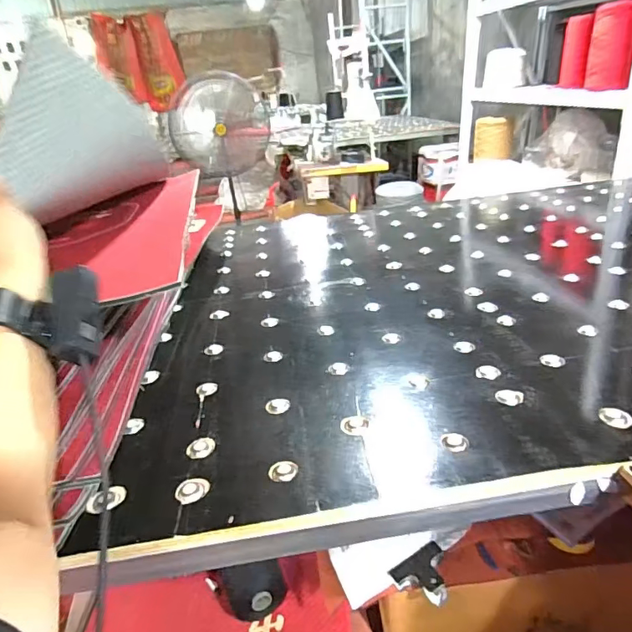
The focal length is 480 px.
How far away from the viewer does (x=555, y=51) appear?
225.9 cm

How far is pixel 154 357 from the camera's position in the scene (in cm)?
81.8

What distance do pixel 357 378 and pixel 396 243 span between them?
2.033 ft

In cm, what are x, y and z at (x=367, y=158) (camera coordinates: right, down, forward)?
(30.4, -93.0, 282.1)

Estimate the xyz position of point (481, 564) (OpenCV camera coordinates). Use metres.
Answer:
(0.266, 0.399, 0.766)

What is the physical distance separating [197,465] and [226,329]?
371 millimetres

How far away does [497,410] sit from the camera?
1.977 ft

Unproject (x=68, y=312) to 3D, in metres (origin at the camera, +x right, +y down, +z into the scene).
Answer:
(-0.173, -0.003, 0.334)

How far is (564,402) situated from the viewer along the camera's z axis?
23.65 inches

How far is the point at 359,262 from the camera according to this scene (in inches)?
44.60

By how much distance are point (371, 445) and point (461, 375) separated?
19.2 centimetres

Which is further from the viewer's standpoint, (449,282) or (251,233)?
(251,233)

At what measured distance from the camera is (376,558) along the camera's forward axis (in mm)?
789

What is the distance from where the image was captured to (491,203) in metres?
1.496

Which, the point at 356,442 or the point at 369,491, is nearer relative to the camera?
the point at 369,491

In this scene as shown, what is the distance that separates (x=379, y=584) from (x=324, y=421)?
1.115 ft

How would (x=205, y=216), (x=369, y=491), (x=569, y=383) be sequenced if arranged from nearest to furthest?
(x=369, y=491) → (x=569, y=383) → (x=205, y=216)

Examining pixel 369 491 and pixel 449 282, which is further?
pixel 449 282

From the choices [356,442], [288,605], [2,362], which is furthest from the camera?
[288,605]

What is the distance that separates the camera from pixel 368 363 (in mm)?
736

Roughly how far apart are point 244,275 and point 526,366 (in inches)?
27.07

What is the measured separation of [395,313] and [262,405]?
1.096ft

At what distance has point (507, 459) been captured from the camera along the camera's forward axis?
53.0 cm
